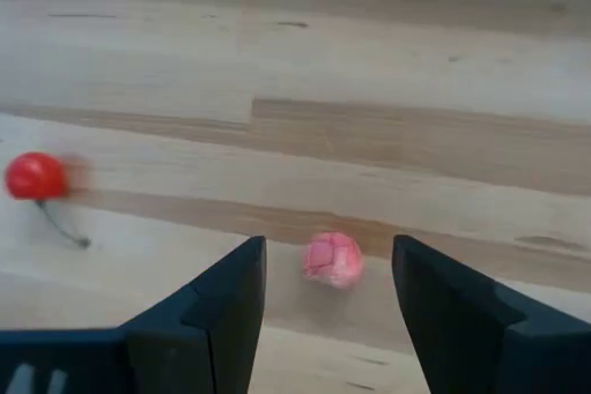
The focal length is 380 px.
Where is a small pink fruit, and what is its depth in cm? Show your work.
Position in the image: (333, 259)
Edge pixels: (307, 249), (363, 268)
Size in pixels = √((363 − 307)² + (268 − 249)²) = 59 px
Real size ≈ 2.8 cm
Distance from the camera = focal length × real size / size in pixels = 380 × 2.8 / 59 = 18.0 cm
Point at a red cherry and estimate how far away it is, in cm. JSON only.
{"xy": [35, 176], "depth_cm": 19.4}
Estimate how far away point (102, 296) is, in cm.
20.5
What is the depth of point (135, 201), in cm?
20.4
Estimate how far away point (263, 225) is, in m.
0.196
